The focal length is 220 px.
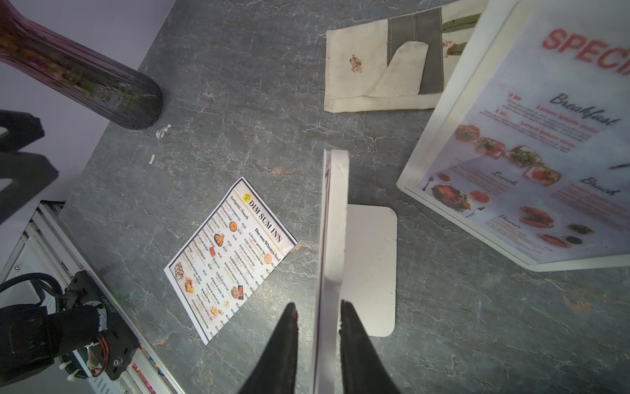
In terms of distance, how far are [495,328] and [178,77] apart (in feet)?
2.020

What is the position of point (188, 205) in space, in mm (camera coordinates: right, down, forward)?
(-223, 23, 382)

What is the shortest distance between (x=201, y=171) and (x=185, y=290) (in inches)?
7.26

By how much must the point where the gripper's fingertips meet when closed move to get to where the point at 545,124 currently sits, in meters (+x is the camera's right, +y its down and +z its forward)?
(0.130, -0.086, 0.031)

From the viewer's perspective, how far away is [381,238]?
11.24 inches

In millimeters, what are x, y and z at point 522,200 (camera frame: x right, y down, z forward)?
(165, 7, 176)

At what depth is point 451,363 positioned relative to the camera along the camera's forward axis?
0.821 ft

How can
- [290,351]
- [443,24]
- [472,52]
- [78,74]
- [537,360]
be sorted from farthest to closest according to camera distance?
[78,74], [443,24], [537,360], [472,52], [290,351]

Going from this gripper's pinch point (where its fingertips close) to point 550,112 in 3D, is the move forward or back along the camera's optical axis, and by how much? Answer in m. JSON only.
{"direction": "forward", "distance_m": 0.025}

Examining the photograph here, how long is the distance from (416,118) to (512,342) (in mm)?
262

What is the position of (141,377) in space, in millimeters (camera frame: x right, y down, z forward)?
(-289, 286, 365)

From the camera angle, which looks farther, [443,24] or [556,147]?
[443,24]

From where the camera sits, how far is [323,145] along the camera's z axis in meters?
0.328

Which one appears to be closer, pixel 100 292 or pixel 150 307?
pixel 150 307

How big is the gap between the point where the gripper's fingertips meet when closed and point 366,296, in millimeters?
210

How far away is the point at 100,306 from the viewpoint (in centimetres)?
39.6

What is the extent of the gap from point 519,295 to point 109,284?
634 millimetres

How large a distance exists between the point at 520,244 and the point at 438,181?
0.097m

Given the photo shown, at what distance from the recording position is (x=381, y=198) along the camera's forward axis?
295 mm

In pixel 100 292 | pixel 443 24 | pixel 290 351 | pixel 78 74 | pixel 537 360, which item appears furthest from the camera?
pixel 100 292

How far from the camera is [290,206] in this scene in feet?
1.082

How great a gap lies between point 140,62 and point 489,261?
0.743 m

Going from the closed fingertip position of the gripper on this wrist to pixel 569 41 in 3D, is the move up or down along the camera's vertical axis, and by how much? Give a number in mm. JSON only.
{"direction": "up", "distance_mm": 112}

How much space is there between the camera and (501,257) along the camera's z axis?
0.826ft

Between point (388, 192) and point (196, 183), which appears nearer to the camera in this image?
point (388, 192)

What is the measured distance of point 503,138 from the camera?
0.149 m

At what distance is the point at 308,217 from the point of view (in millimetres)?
320
